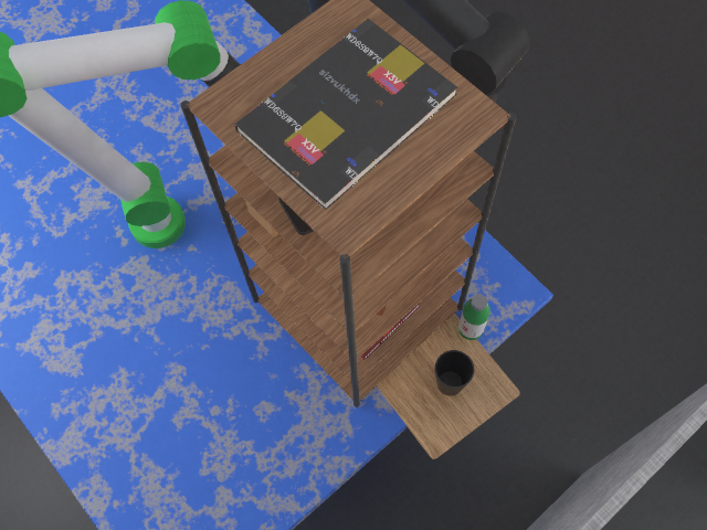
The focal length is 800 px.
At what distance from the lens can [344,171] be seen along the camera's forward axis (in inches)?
39.96

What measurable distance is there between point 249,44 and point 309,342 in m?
0.811

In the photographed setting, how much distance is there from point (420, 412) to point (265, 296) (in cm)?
41.4

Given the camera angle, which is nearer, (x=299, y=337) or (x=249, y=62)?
(x=249, y=62)

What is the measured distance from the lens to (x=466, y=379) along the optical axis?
1593 mm

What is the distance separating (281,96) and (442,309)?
769 millimetres

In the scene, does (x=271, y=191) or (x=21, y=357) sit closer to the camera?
(x=271, y=191)

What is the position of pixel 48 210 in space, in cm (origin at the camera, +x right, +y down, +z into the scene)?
(-69.2, -12.4, 183.2)

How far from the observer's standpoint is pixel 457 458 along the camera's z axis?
2.366m

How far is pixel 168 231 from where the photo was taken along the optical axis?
5.785 feet

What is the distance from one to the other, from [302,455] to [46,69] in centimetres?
84.7

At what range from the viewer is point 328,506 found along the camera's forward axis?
232.0 centimetres

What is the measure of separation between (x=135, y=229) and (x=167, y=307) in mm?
192

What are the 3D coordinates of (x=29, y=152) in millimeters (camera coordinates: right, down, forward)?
(-760, -263, 1897)

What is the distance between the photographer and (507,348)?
250.3 cm

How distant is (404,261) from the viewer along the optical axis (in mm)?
1288

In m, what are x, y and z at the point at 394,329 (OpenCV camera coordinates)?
(0.080, 0.125, 1.537)

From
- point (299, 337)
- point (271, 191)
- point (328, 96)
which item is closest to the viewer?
point (328, 96)

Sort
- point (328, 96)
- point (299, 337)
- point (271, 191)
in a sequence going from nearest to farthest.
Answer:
1. point (328, 96)
2. point (271, 191)
3. point (299, 337)

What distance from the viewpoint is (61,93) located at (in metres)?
1.966

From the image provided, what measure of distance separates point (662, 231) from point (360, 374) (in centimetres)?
158.1

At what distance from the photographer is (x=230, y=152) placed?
3.988 ft
